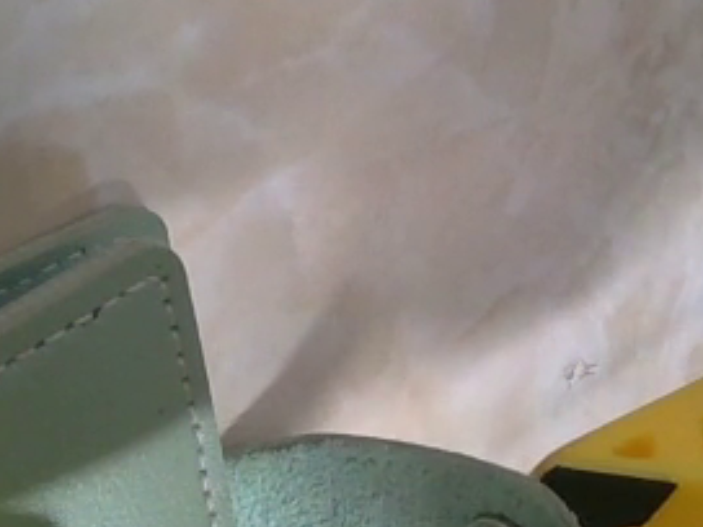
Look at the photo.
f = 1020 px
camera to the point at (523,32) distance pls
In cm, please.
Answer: around 16.8 cm
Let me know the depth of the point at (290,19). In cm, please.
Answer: around 12.4 cm
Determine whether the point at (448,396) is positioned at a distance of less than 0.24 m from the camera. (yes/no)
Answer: yes
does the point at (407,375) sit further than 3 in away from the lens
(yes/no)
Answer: yes
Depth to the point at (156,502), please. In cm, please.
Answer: around 10.0 cm
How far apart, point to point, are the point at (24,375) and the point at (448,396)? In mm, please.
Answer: around 112 mm
